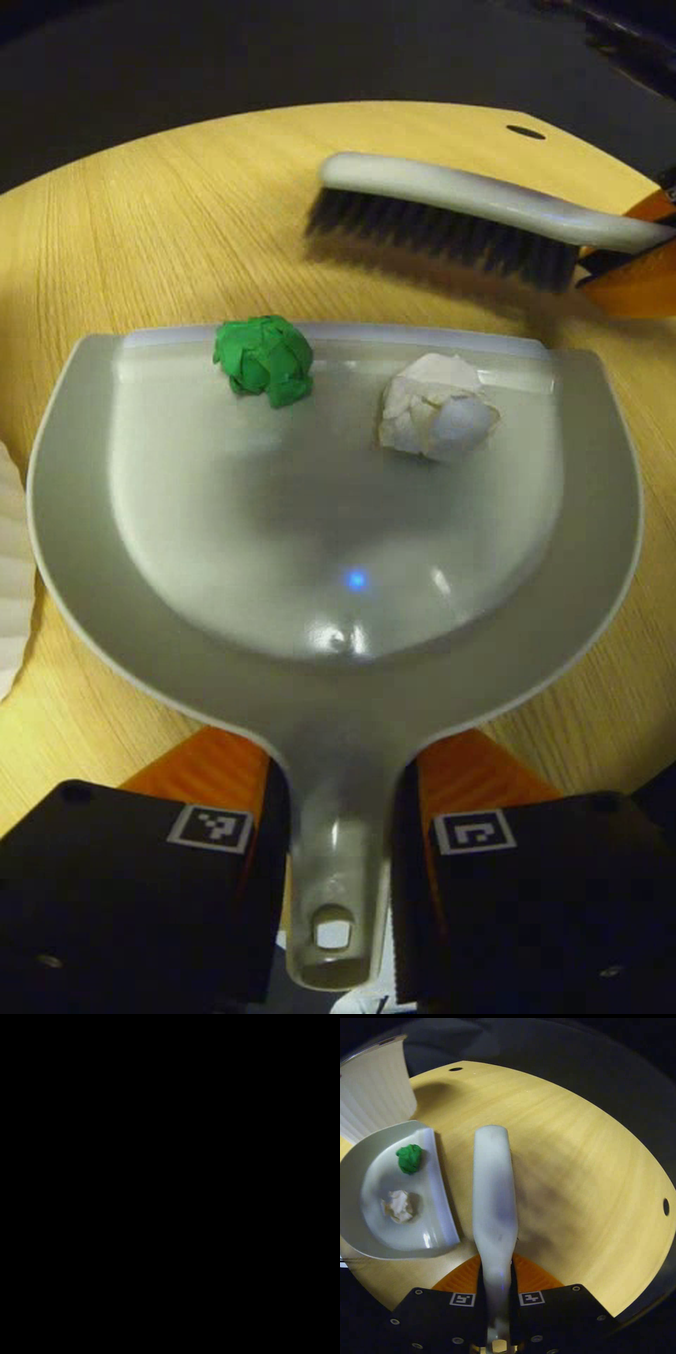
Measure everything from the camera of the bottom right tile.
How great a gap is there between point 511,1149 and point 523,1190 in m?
0.07

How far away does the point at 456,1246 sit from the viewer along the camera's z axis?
0.17 m

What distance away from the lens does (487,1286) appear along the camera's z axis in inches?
3.36

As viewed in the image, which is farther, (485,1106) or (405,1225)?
(485,1106)

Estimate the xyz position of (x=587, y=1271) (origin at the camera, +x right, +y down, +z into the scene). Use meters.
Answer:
(0.122, 0.139, 0.164)

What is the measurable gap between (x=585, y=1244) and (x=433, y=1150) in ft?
0.91

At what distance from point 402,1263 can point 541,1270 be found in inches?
7.62

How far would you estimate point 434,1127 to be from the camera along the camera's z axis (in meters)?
0.23

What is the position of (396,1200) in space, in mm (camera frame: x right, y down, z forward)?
(-155, 22, 167)

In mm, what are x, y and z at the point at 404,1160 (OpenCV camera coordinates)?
(-149, -44, 175)

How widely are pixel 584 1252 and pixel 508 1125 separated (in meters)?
0.26

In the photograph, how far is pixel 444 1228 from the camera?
177mm

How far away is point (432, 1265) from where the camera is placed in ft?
0.51

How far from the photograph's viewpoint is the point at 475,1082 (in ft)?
0.93

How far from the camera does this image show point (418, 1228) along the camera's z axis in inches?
6.80

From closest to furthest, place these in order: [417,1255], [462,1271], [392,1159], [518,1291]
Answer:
[518,1291] → [462,1271] → [417,1255] → [392,1159]

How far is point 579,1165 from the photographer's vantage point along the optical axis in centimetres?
22.1

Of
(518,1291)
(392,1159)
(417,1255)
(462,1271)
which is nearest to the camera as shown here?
(518,1291)

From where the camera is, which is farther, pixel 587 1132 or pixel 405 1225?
pixel 587 1132

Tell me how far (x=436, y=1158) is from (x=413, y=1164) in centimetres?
3.6

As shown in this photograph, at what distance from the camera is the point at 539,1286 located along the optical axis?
0.251 ft

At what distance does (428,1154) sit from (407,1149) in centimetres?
3.7
